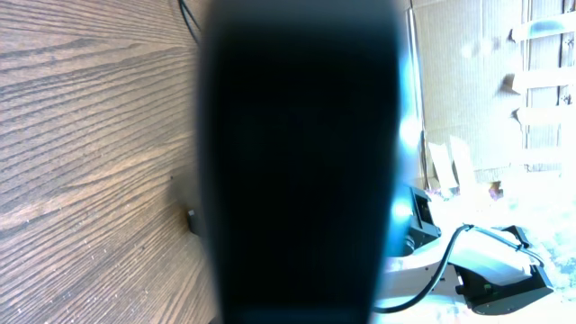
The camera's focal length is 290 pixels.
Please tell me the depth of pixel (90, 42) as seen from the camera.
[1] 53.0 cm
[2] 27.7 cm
2
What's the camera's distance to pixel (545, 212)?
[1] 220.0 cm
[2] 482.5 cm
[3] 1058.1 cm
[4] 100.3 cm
4
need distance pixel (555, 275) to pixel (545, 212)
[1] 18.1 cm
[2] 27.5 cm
2
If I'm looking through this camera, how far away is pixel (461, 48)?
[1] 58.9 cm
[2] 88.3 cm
2
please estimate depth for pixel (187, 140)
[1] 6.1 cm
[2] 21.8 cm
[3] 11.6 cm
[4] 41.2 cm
4
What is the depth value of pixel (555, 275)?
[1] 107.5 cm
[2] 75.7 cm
1
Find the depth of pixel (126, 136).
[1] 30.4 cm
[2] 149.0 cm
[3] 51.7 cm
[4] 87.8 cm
1
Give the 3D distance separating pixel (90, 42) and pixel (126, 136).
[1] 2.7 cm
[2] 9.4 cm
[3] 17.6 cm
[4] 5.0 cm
2
